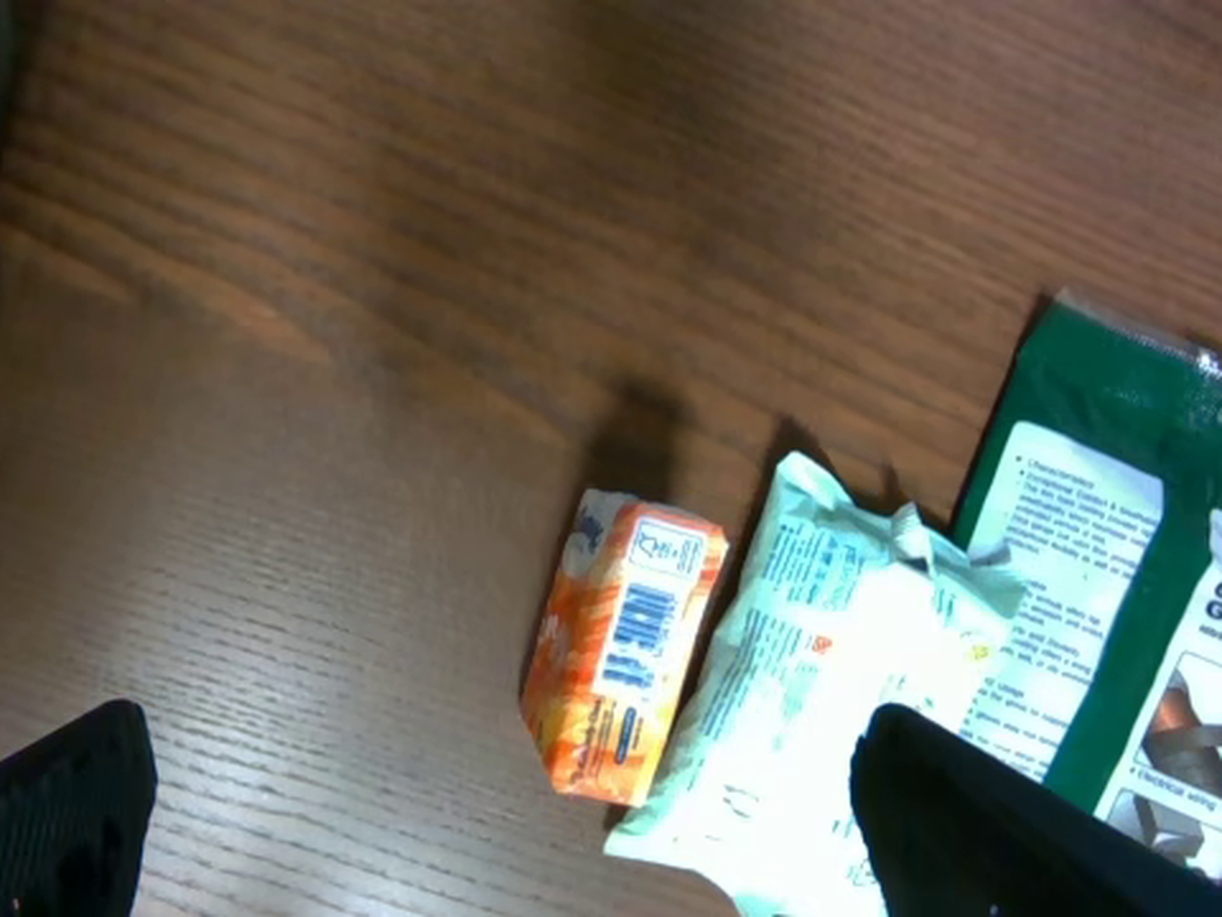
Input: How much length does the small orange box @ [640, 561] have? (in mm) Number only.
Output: 75
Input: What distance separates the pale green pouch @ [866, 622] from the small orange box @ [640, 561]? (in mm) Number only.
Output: 79
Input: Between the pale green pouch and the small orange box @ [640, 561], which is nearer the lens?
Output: small orange box
